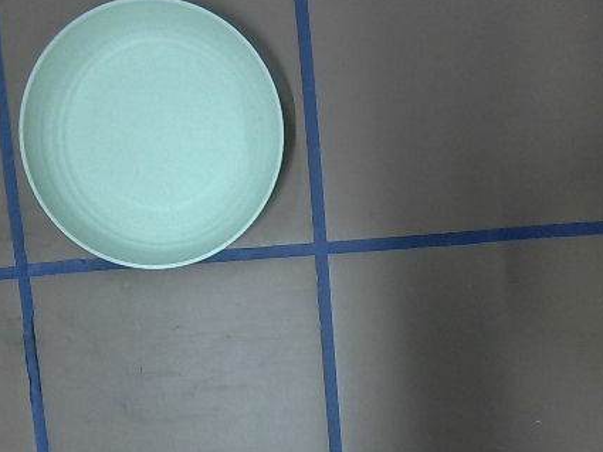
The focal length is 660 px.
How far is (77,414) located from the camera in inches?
21.18

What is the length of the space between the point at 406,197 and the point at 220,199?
0.144 m

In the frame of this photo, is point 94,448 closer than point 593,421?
No

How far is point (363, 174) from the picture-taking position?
507mm

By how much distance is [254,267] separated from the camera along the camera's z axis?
1.699ft

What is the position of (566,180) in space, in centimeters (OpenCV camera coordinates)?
(20.0, -3.4, 49.3)

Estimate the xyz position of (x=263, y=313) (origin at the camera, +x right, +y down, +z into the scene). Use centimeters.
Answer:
(-3.0, 7.0, 51.9)

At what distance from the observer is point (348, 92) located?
50.5 centimetres

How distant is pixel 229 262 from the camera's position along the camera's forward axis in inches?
20.47

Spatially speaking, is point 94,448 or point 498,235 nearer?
point 498,235

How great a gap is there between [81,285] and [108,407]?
0.336 feet

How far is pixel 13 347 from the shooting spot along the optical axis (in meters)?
0.540

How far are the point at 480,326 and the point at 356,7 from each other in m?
0.261

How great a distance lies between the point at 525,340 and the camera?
19.70 inches

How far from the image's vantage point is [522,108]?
19.44 inches

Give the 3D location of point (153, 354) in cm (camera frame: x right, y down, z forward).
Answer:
(-11.9, 10.4, 52.9)

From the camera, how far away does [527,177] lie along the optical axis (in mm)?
495

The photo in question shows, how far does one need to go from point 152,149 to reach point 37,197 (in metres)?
0.093

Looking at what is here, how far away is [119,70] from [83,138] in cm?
6.0

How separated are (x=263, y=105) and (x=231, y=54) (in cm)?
4.4
